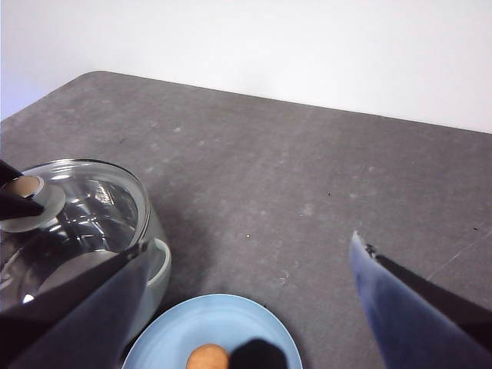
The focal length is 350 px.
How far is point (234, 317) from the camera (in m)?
0.44
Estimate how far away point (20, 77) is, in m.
1.18
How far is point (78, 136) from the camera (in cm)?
76.4
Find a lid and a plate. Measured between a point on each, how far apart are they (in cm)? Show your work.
Lid: at (94, 215), depth ≈ 49.4 cm
Plate: at (226, 320), depth ≈ 43.5 cm
Difference in the image plane ≈ 22.9 cm
Depth difference = 49.4 - 43.5 = 5.9 cm
Straight-line distance = √(difference in the image plane² + depth difference²) = √(22.9² + 5.9²) = 23.6 cm
